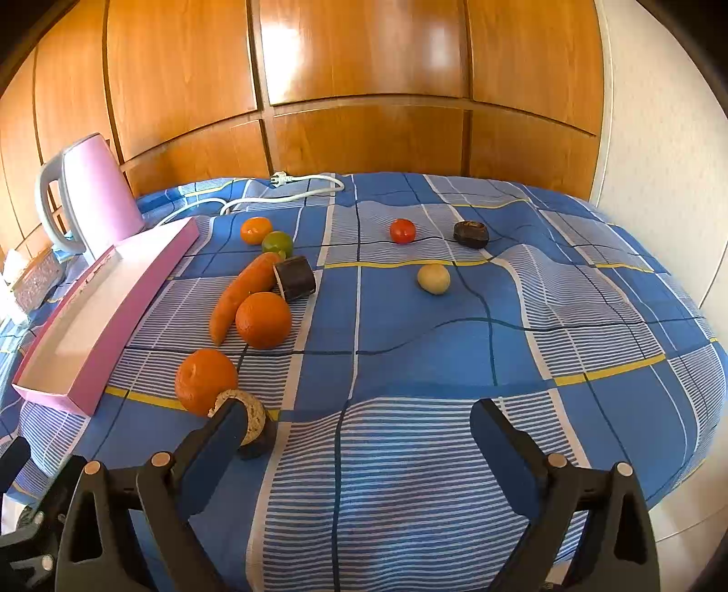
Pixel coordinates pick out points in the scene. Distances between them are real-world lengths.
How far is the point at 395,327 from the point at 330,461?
4.21 inches

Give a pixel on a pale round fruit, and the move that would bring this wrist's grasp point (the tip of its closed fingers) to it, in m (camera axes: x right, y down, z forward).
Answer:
(433, 279), offset (0.060, -0.066, 0.086)

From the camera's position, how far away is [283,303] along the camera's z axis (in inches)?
7.21

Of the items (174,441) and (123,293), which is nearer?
(174,441)

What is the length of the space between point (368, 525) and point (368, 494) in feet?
0.050

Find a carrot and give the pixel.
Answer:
(241, 294)

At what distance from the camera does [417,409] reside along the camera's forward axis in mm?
139

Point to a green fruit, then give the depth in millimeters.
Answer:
(278,244), 266 millimeters

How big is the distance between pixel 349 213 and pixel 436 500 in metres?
0.338

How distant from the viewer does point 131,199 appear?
35.3cm

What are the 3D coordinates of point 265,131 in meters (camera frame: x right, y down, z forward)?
(-0.178, -0.360, 0.436)

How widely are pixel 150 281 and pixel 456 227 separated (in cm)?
33.8

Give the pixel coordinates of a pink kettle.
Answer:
[91, 191]

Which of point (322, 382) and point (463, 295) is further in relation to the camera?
point (463, 295)

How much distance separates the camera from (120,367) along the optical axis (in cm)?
17.3

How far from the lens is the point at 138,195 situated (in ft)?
1.555

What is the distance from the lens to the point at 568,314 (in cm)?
19.1

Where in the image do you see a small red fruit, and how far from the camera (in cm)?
(403, 230), 28.2 cm

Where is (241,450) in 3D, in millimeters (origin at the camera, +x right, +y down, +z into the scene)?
(-57, 66, 118)

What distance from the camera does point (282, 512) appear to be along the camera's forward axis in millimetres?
102

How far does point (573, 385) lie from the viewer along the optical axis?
0.466 feet

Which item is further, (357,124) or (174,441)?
(357,124)

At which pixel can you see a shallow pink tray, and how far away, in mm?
(150,269), 233 mm
